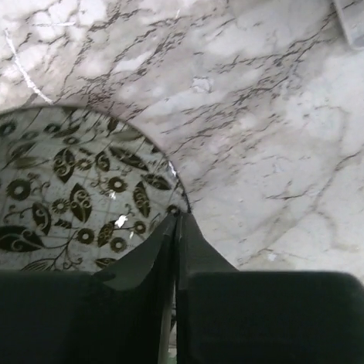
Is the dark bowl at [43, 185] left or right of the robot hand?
left
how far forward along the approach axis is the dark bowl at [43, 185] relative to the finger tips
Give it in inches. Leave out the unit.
0.8
